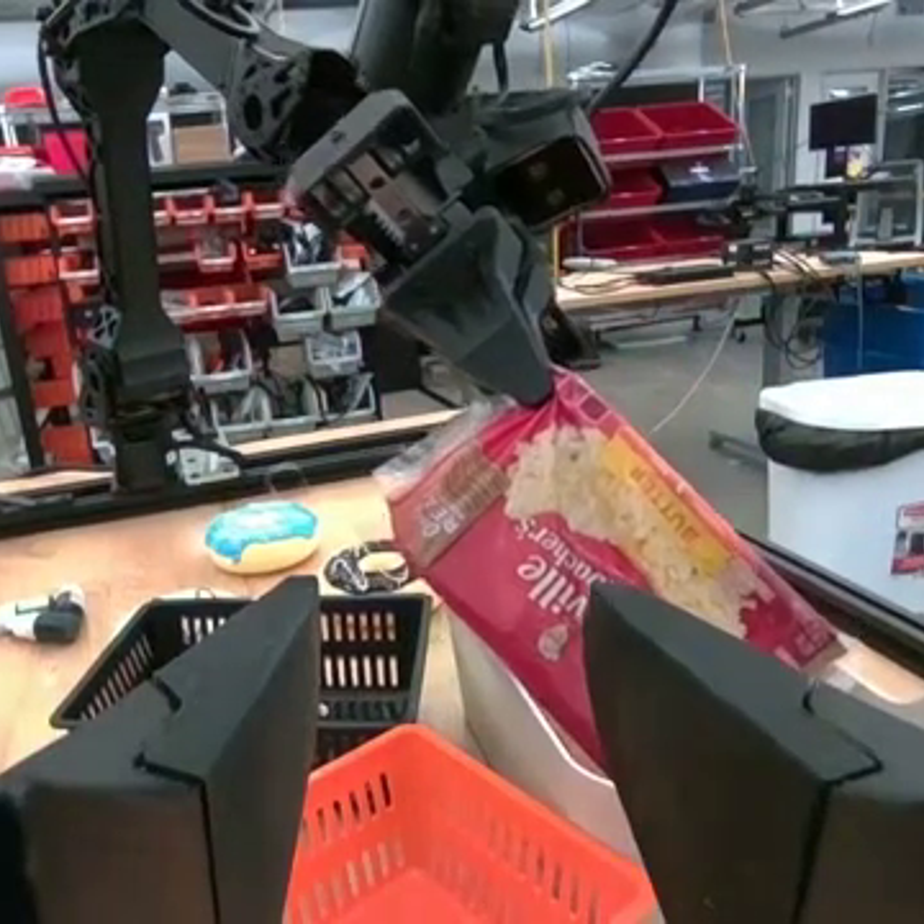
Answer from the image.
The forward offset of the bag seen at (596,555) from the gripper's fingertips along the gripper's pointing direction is 15.1 centimetres.
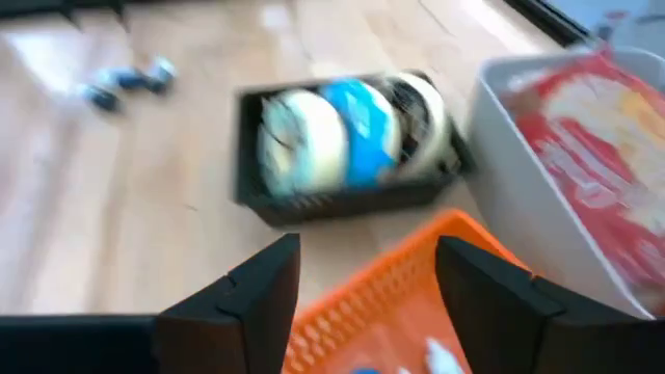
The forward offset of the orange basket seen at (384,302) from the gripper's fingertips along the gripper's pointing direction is 6.2 centimetres.
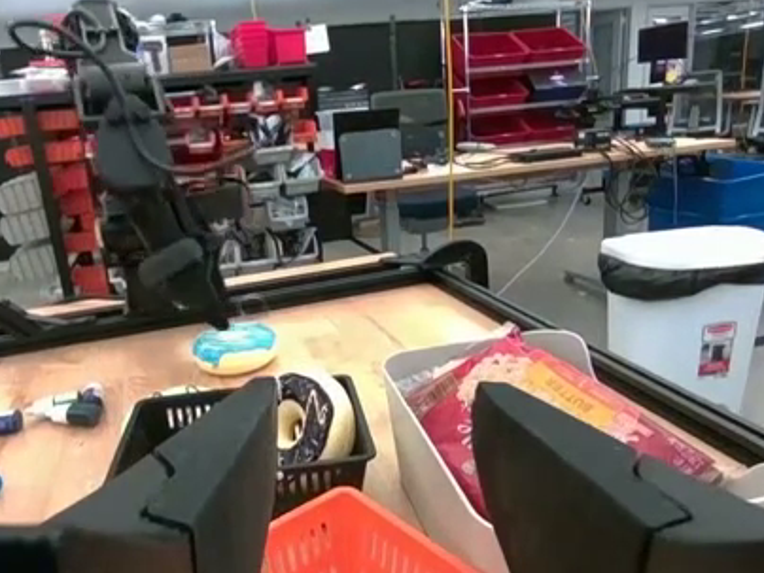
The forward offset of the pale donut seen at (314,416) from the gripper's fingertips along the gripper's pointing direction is 21.9 centimetres.
